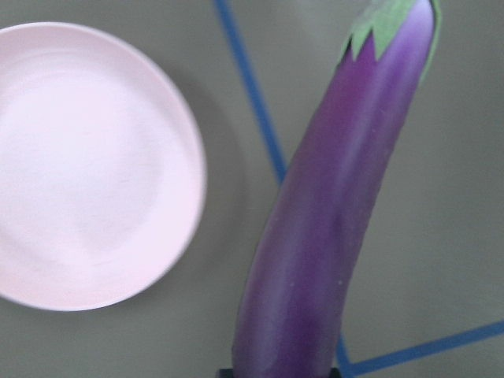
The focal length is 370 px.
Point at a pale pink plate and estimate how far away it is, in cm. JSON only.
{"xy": [104, 172], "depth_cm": 27.5}
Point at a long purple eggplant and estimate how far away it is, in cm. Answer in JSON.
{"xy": [291, 309], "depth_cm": 12.8}
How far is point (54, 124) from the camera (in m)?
0.27
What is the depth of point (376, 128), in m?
0.14
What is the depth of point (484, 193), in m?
0.28
